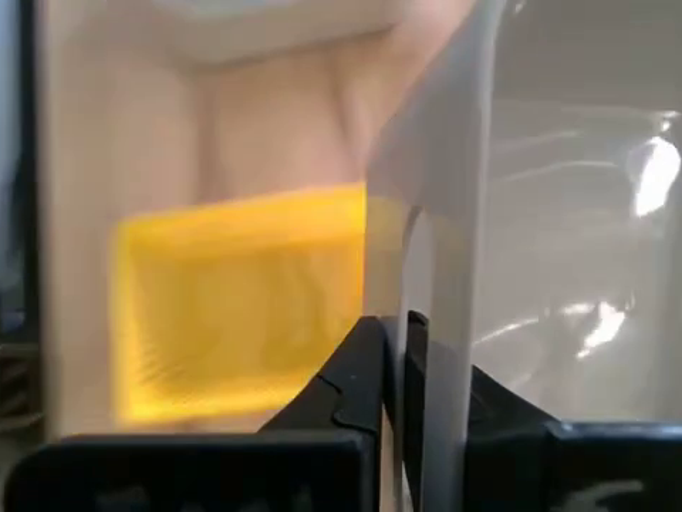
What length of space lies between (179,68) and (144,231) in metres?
0.15

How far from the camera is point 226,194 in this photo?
32.3 cm

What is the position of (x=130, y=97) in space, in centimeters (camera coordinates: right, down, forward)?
(-15.7, -11.8, 34.0)

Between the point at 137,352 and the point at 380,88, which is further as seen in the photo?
the point at 380,88

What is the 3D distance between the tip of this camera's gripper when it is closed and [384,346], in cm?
1.9

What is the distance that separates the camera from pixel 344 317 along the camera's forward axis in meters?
0.30

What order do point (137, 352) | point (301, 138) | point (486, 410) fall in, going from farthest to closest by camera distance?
1. point (301, 138)
2. point (137, 352)
3. point (486, 410)

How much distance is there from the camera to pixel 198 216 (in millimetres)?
260

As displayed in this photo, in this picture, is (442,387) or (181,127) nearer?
(442,387)

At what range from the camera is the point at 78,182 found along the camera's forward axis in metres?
0.33

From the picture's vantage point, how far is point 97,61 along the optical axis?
0.35 metres

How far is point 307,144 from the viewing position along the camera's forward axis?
1.086 ft

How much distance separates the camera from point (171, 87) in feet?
1.12

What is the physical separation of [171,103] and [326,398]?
327mm

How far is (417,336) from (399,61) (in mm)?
301

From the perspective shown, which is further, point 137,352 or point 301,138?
point 301,138

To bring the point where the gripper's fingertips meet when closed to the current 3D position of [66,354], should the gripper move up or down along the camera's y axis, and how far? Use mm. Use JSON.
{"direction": "down", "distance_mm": 46}

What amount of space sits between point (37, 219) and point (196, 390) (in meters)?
0.17

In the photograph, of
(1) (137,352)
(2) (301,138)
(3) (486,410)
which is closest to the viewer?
(3) (486,410)

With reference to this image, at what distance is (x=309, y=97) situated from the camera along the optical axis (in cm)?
33.9

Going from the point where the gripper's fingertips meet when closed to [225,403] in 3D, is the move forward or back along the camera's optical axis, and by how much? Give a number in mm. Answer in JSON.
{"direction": "forward", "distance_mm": 152}

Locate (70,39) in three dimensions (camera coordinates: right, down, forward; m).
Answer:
(-0.210, -0.168, 0.354)

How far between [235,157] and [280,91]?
0.06 metres

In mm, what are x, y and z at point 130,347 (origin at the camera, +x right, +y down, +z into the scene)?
(-122, 53, 266)

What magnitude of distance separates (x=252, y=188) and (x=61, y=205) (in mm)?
135

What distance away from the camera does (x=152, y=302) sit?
0.30 meters

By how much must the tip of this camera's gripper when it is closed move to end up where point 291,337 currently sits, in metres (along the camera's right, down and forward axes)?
(-0.042, 0.034, 0.191)
